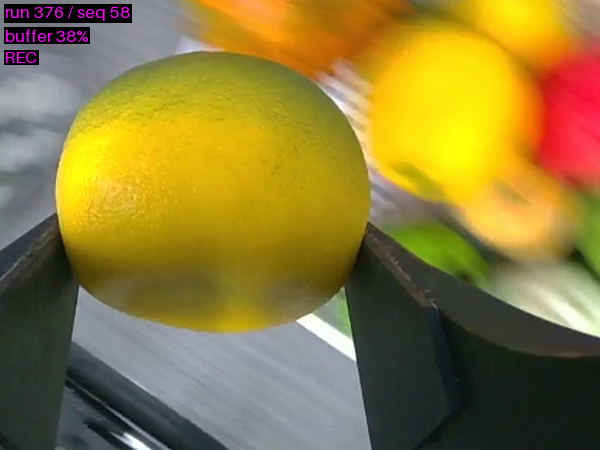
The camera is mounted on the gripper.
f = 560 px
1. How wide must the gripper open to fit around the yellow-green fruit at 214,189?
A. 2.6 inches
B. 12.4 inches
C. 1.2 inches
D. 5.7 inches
A. 2.6 inches
